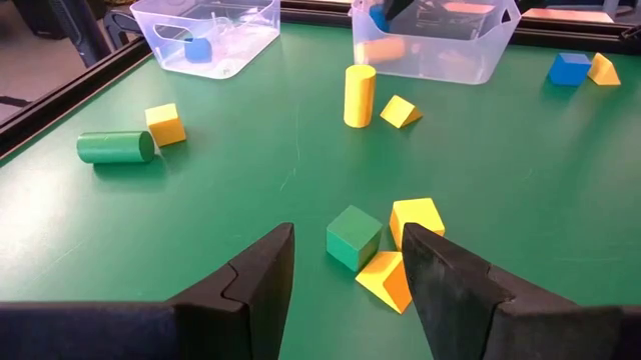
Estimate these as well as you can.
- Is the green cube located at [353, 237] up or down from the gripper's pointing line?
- Down
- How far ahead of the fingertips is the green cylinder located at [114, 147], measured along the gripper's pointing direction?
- 20.8 centimeters
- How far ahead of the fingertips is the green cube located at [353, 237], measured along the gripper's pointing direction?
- 10.2 centimeters
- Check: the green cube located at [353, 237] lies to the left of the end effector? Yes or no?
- No
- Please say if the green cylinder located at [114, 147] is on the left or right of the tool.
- Left
